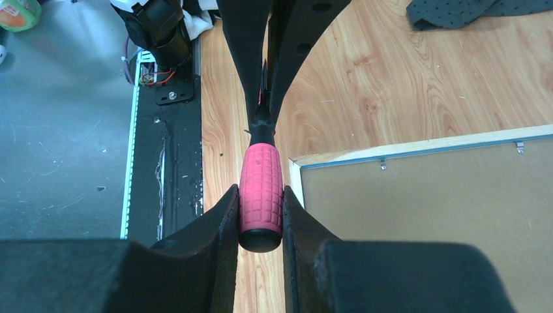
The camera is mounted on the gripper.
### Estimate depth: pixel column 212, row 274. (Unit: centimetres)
7.0 cm

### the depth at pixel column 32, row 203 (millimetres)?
457 mm

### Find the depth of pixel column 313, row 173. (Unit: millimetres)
400 mm

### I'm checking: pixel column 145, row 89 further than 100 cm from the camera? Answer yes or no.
no

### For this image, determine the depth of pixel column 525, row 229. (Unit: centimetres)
33.3 cm

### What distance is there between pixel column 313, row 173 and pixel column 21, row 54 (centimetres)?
68.8 cm

